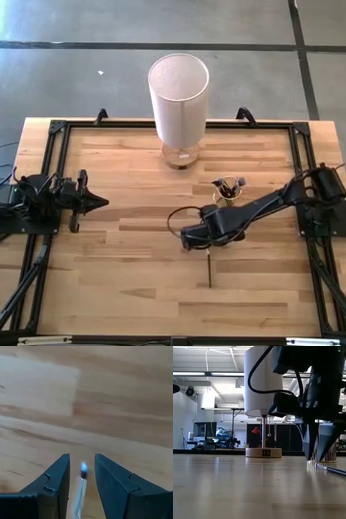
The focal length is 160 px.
**In 3D, how far are the fingertips from the brush near (80,491) in m? Tell me briefly.**
I'd put it at 0.034 metres.

